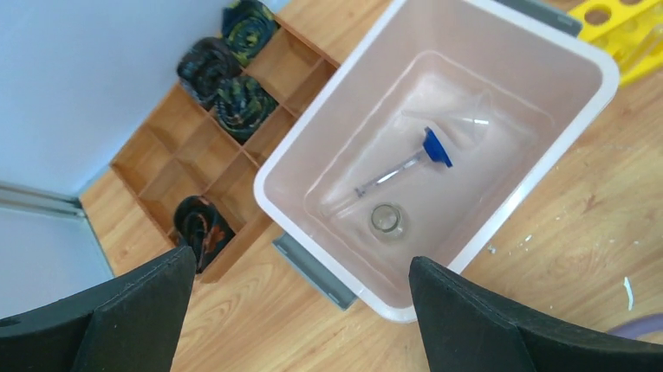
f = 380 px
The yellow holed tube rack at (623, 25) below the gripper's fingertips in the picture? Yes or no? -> No.
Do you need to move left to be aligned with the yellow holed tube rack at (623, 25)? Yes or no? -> No
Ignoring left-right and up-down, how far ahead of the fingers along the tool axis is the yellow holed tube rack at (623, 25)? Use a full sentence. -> Moving straight along its axis, the tool tip reaches the level of the yellow holed tube rack at (623, 25) after 29.9 cm.
